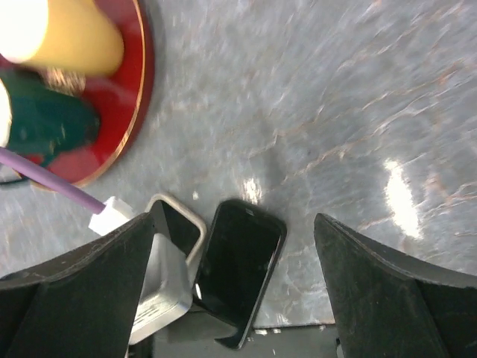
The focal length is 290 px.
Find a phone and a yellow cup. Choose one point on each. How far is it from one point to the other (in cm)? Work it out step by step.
Phone: pixel (247, 236), depth ≈ 29.1 cm
Yellow cup: pixel (68, 35), depth ≈ 26.8 cm
Difference in the image plane ≈ 25.4 cm
Depth difference = 29.1 − 26.8 = 2.3 cm
Straight-line distance = √(difference in the image plane² + depth difference²) = √(25.4² + 2.3²) = 25.5 cm
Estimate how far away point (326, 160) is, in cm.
26.6
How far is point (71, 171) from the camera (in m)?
0.39
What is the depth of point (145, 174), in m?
0.35
